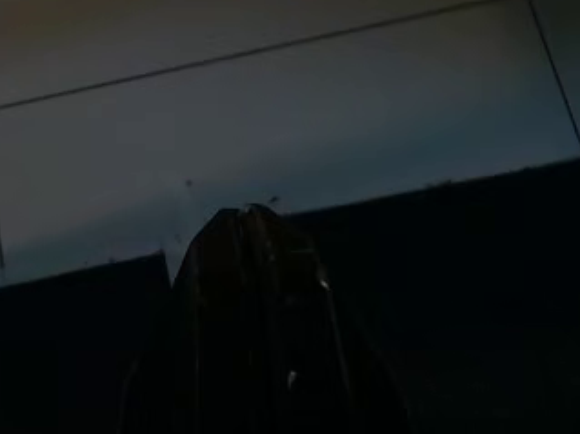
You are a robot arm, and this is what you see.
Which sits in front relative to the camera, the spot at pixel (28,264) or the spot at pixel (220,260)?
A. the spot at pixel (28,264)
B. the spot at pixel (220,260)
B
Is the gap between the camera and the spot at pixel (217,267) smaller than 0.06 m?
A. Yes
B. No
B
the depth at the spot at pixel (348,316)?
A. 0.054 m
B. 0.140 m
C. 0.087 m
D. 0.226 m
C
